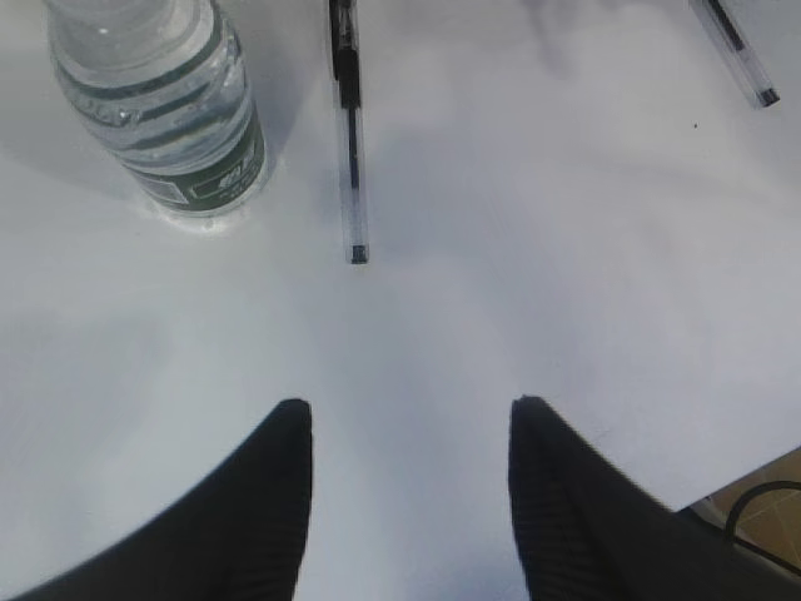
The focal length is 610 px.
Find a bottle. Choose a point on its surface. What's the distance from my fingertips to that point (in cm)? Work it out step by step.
Where the fingertips would meet: pixel (412, 442), depth ≈ 12.0 cm
Bottle: pixel (170, 108), depth ≈ 19.2 cm
Ahead = object depth - fingertip depth = 19.2 - 12.0 = 7.2 cm
Right of the fingertips ≈ -7.3 cm
Down from the fingertips ≈ -8.5 cm
Total distance = √(ahead² + right² + down²) = √(7.2² + (-7.3)² + (-8.5)²) = 13.3 cm
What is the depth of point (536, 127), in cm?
34.3
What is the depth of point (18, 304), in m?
0.29
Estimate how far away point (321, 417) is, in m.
0.30
